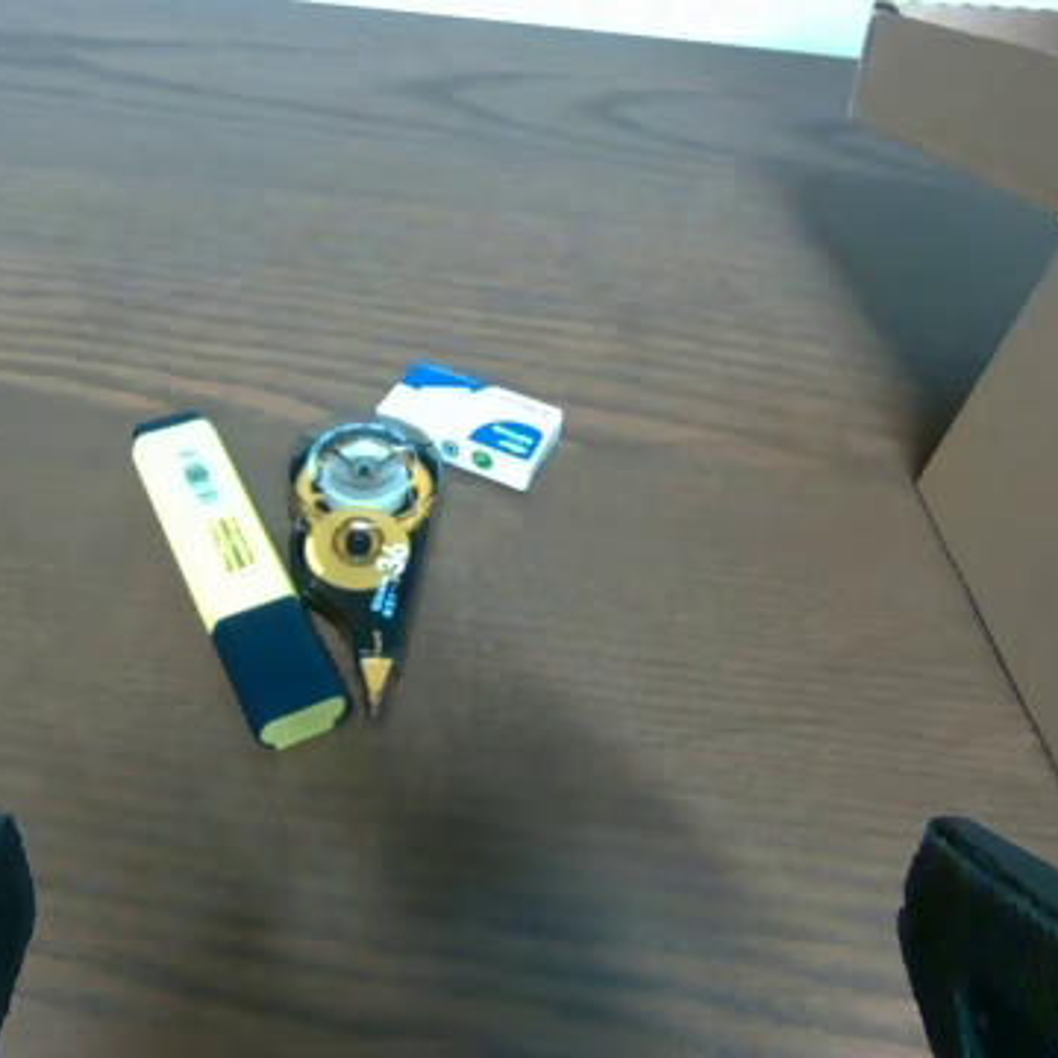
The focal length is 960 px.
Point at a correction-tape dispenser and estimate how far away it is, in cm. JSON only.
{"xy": [360, 515], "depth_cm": 27.3}
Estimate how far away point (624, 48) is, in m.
0.536
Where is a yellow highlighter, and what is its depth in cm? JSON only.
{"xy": [233, 574], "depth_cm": 25.4}
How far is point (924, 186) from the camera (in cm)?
45.6
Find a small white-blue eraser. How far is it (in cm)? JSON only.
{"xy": [468, 427], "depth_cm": 30.1}
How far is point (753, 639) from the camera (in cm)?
27.2
